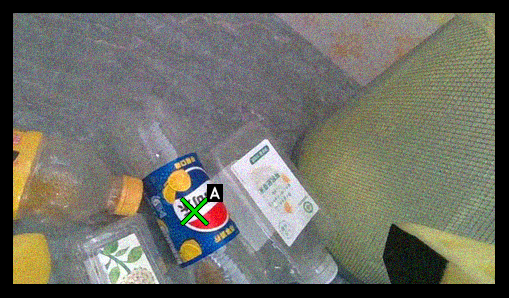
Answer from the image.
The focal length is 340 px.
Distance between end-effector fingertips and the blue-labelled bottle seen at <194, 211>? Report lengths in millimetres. About 178 millimetres.
